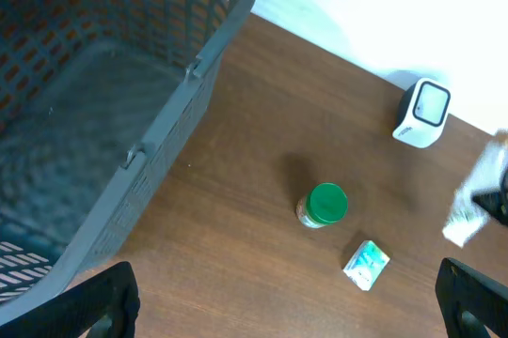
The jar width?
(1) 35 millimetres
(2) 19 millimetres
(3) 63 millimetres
3
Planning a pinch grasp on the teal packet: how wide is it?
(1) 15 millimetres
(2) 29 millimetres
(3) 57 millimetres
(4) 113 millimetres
3
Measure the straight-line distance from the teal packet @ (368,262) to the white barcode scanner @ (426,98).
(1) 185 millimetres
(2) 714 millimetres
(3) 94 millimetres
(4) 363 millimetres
4
